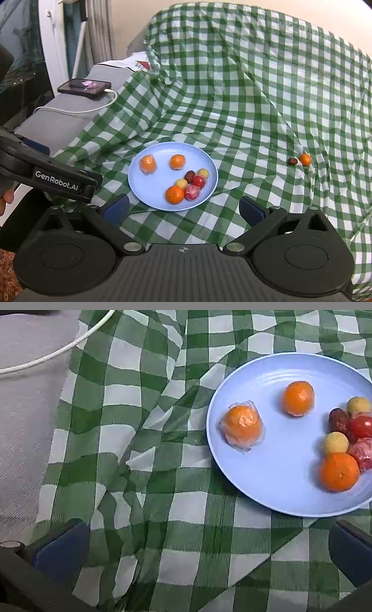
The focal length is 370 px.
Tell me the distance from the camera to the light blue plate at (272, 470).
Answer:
Its depth is about 34.4 cm.
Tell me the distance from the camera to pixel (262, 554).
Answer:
Its depth is about 29.6 cm.
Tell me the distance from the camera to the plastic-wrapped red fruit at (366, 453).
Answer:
Its depth is about 31.1 cm.
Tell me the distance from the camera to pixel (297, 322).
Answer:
Its depth is about 43.7 cm.
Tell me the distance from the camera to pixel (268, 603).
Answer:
Its depth is about 27.8 cm.
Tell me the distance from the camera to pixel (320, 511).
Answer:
Its depth is about 30.6 cm.
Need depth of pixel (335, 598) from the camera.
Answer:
Roughly 27.3 cm.
